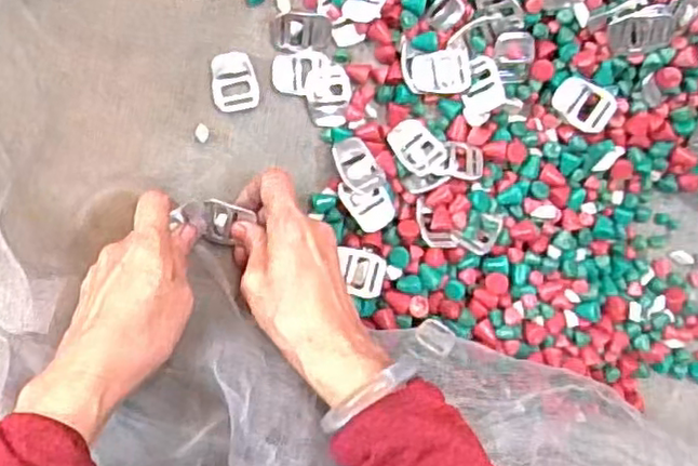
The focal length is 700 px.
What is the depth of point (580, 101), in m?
0.472
